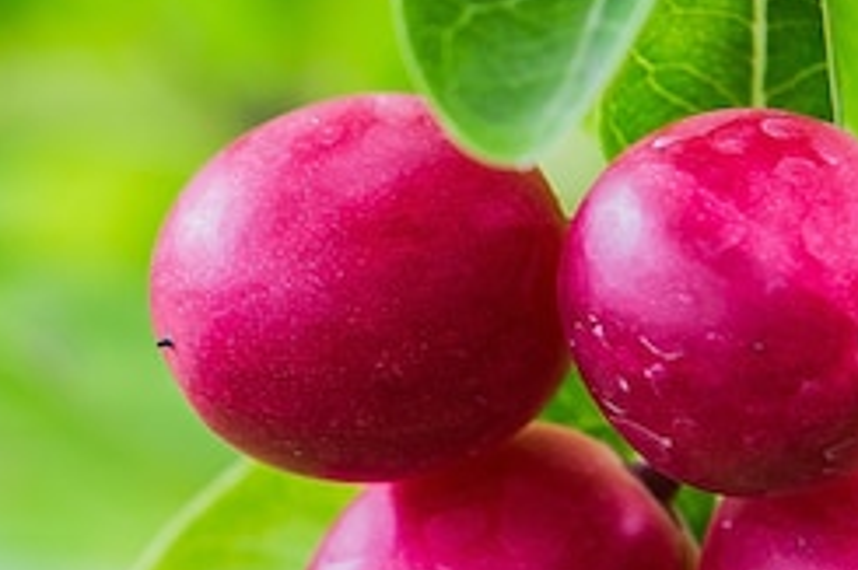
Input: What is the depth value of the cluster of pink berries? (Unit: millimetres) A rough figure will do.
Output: 203
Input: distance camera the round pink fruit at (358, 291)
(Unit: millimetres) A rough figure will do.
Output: 195
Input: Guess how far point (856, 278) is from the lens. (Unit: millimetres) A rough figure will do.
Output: 188
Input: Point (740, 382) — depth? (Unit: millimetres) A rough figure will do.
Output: 187
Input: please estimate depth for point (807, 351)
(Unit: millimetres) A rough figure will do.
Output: 187
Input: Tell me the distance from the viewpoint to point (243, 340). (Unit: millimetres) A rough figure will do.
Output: 196
